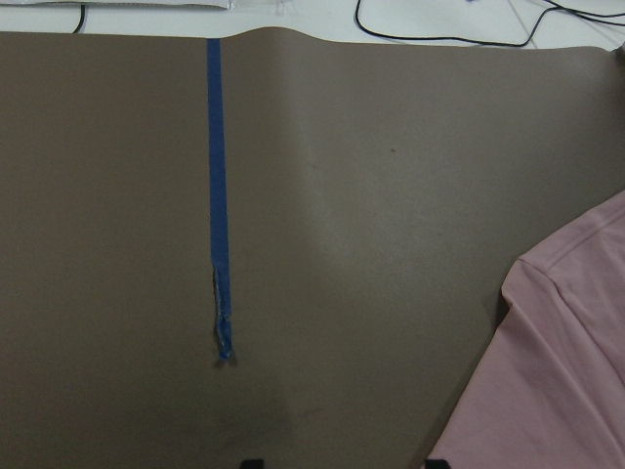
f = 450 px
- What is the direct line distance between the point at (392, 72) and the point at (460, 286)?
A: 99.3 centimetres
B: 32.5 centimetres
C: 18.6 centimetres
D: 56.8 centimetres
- C: 18.6 centimetres
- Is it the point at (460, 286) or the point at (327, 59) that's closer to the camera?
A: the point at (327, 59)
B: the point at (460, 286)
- B: the point at (460, 286)
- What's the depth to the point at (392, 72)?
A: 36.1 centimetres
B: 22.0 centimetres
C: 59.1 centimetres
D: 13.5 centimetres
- A: 36.1 centimetres
